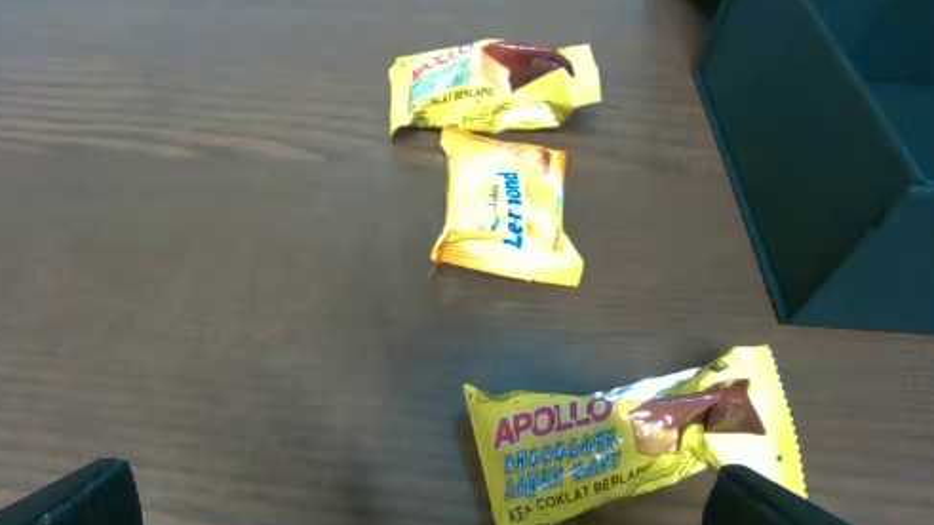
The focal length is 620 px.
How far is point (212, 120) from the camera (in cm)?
32.3
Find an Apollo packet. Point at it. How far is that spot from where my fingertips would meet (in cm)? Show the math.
Where the fingertips would meet: pixel (410, 495), depth ≈ 9.5 cm
Apollo packet: pixel (632, 446), depth ≈ 18.4 cm
Forward = object depth - fingertip depth = 18.4 - 9.5 = 8.9 cm
Right of the fingertips ≈ 6.5 cm
Down from the fingertips ≈ 1.7 cm
Distance = √(forward² + right² + down²) = √(8.9² + 6.5² + 1.7²) = 11.2 cm
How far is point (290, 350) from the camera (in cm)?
24.0
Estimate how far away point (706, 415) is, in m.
0.19
